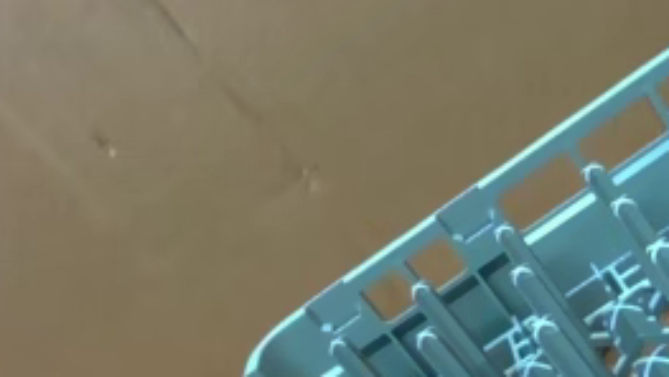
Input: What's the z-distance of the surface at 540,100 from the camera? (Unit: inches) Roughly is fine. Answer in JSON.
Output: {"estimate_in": 23}
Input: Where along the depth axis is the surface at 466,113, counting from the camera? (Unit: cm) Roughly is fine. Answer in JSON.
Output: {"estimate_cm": 60}
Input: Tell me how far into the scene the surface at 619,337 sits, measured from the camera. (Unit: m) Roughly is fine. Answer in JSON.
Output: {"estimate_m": 0.39}
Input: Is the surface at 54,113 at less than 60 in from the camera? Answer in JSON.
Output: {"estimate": true}
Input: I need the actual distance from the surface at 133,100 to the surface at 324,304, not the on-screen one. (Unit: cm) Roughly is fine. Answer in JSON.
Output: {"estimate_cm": 23}
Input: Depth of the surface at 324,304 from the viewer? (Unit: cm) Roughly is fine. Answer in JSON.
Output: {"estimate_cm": 49}
